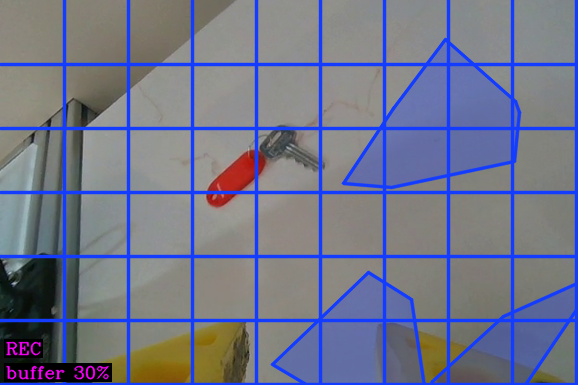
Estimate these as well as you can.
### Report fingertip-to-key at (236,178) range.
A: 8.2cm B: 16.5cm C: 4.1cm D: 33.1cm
B: 16.5cm

